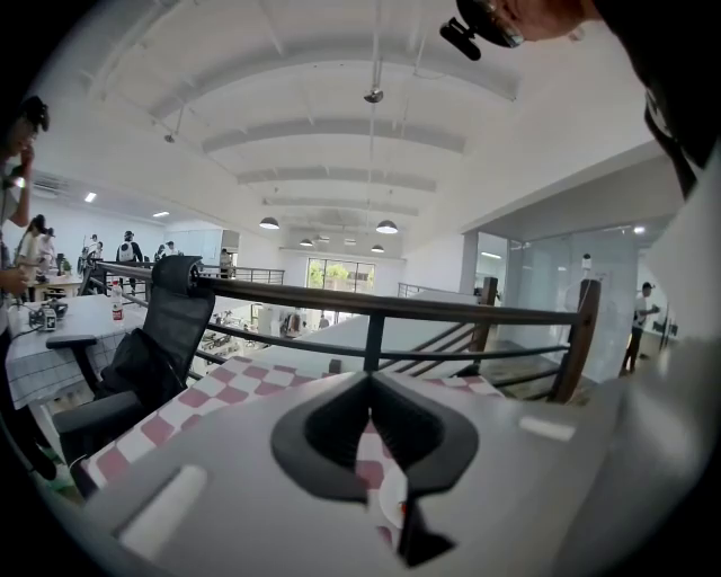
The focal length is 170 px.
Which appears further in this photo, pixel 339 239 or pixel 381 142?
pixel 339 239

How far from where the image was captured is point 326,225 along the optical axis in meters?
5.30

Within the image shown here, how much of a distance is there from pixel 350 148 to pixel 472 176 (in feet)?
7.82

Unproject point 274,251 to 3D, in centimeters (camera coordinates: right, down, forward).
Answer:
(-304.7, -126.2, 529.1)

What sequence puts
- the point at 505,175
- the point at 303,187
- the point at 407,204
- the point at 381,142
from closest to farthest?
the point at 505,175 < the point at 381,142 < the point at 303,187 < the point at 407,204

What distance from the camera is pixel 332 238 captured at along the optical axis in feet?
17.71

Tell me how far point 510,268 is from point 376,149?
3987 mm

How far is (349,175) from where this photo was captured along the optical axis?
3.73m

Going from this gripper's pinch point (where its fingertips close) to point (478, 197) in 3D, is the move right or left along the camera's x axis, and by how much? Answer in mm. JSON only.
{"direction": "right", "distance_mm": 1797}

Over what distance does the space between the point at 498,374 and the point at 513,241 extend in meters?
3.32

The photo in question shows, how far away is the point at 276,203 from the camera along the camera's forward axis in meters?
4.75

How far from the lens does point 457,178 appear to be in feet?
9.14

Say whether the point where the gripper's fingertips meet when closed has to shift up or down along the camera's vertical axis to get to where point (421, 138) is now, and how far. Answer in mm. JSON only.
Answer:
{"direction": "up", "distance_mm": 2714}

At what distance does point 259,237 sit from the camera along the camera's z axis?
501.1 centimetres

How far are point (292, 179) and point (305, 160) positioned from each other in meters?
0.67

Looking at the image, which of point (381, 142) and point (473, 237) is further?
point (473, 237)

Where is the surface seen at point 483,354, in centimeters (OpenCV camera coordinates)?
(57.2, 31.4, 69.2)

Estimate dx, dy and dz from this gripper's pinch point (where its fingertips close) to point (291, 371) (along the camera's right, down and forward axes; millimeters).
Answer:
(-266, 236, 428)

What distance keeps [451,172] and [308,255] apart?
4600 mm

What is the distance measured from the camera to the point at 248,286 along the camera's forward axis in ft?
2.03

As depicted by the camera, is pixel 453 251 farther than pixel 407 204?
No

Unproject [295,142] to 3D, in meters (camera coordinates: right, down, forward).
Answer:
(-1.381, -2.948, 2.654)

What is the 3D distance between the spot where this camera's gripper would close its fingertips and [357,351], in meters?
0.59

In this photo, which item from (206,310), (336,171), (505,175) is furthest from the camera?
(336,171)

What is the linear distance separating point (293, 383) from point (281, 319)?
6562 mm

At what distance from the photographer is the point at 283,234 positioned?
209.53 inches

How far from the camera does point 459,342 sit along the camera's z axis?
7.185 ft
